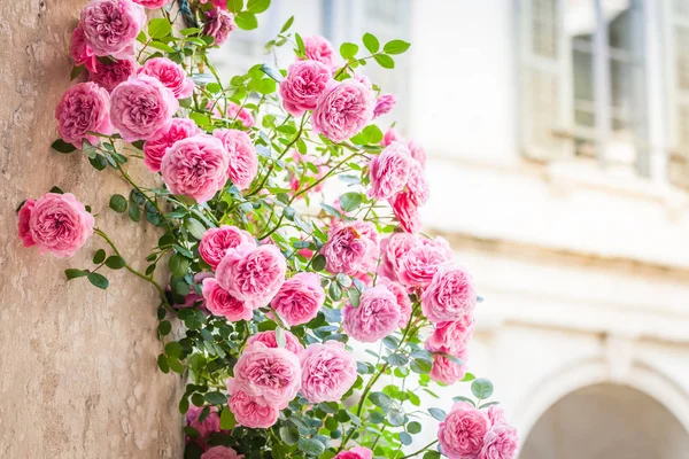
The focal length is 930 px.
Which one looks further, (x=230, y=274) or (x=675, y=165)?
(x=675, y=165)

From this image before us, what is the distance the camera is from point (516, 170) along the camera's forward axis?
6.21 m

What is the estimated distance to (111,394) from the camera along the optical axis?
1537mm

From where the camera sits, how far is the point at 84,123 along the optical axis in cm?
143

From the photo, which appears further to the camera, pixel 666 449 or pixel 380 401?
pixel 666 449

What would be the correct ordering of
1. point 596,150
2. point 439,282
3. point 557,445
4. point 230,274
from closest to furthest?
point 230,274 → point 439,282 → point 596,150 → point 557,445

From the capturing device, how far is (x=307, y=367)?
60.7 inches

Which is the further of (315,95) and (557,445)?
(557,445)

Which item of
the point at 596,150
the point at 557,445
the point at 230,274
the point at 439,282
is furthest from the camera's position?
the point at 557,445

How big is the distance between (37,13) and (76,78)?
0.39ft

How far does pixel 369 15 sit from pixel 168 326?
4.72 metres

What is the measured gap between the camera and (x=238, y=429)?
1.77 meters

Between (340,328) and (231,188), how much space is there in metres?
0.34

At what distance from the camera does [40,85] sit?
1458 millimetres

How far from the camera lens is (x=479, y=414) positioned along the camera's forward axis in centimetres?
175

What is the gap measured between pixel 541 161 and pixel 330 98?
4.87 metres

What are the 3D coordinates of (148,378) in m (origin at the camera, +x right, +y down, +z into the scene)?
(-0.35, 0.26, 1.64)

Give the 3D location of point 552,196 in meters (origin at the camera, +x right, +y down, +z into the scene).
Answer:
(1.42, -0.22, 6.29)

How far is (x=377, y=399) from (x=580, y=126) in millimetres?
5052

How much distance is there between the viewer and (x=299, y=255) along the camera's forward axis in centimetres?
183

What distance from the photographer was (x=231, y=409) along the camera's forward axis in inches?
60.0

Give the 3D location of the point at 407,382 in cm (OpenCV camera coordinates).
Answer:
(35, 85, 514)

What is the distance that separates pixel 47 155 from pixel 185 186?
23 cm
